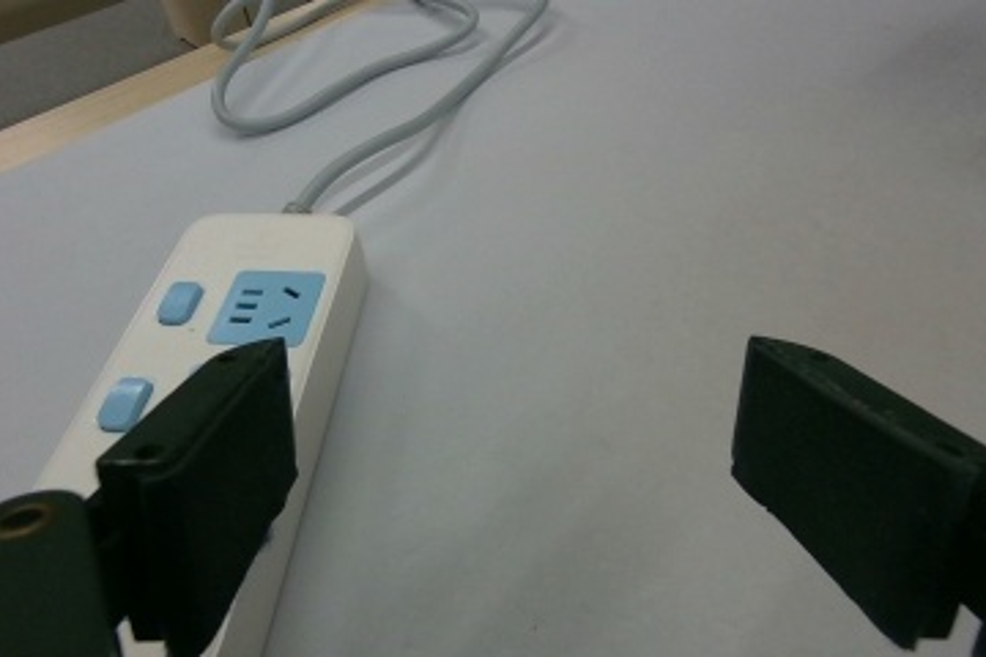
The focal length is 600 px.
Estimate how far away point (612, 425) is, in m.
0.203
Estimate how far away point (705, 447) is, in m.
0.196
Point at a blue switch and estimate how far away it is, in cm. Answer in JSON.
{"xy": [127, 398], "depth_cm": 18.5}
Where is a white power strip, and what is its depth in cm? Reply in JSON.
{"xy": [261, 280], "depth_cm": 21.4}
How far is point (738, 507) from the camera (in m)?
0.182
